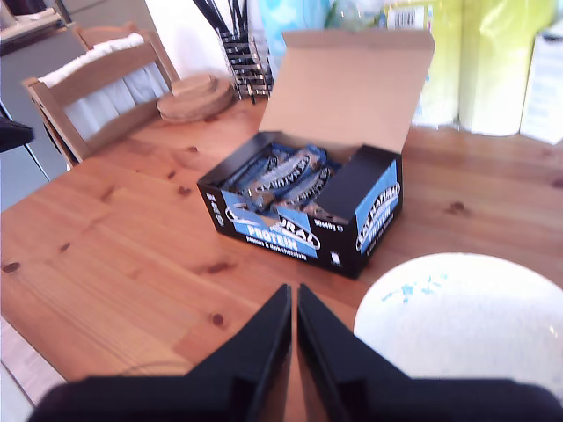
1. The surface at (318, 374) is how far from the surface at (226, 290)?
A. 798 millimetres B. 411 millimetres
B.
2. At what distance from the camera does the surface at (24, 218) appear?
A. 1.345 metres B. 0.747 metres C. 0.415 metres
B.
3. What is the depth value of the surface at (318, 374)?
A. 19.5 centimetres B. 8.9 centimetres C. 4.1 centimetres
B.
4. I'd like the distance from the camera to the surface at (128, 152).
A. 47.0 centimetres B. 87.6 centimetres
B.
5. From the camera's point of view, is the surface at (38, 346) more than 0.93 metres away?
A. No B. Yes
A.
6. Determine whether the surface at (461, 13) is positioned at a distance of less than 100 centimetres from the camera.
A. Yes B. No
A.
